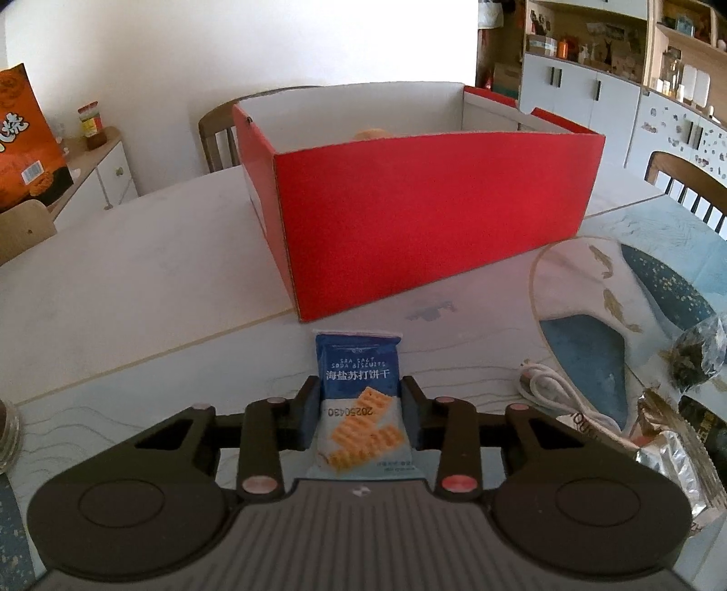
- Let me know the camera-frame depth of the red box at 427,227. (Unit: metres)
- 0.197 m
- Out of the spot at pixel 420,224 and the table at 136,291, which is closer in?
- the spot at pixel 420,224
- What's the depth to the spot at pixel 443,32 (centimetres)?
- 91.5 cm
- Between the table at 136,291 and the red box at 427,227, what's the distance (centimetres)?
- 23.1 cm
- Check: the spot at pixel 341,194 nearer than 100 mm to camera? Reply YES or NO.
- NO
